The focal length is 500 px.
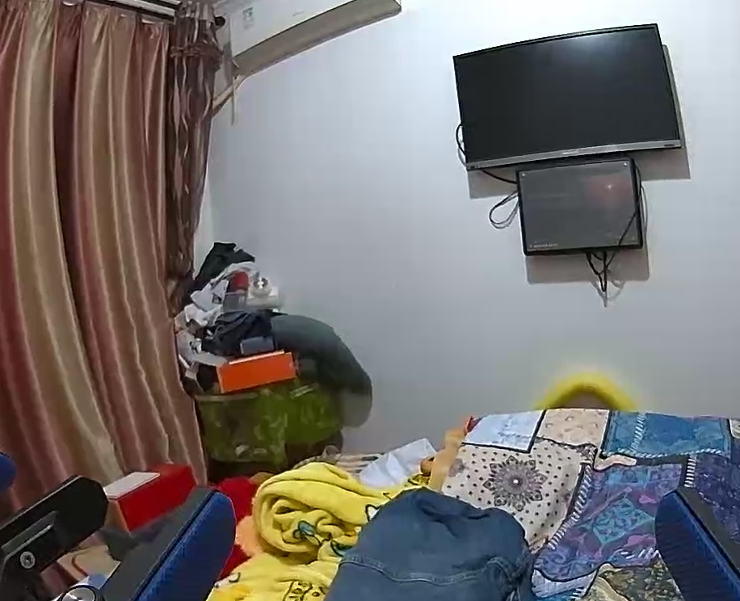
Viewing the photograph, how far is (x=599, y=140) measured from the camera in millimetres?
1402

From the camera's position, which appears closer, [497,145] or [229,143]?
[497,145]

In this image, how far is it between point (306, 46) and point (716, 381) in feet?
7.020

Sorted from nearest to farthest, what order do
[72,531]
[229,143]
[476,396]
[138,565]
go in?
[138,565]
[72,531]
[476,396]
[229,143]

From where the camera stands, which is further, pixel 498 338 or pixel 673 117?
pixel 498 338

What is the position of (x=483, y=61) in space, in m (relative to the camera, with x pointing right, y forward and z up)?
(0.366, 1.574, 0.843)

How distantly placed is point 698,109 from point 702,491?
1.267 m

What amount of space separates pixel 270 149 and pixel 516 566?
6.819ft

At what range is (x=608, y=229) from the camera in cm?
141.4

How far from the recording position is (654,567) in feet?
1.552

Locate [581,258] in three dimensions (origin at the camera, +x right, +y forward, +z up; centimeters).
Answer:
(69.0, 154.3, 14.8)

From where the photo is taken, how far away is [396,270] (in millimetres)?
1910

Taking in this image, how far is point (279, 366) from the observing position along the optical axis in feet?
5.667

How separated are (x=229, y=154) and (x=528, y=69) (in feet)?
4.841

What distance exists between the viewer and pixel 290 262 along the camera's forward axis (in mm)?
2171

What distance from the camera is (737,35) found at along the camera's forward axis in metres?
1.150

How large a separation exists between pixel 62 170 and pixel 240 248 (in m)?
0.941

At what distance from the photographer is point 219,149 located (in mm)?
2371

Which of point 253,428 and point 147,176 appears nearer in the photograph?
point 253,428

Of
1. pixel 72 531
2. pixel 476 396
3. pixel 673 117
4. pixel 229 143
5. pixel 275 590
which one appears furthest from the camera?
pixel 229 143

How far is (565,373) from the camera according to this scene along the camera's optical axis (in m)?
1.611

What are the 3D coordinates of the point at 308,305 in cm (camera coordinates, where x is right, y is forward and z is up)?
(-26.6, 214.3, -2.0)

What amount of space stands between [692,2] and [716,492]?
157.0 cm
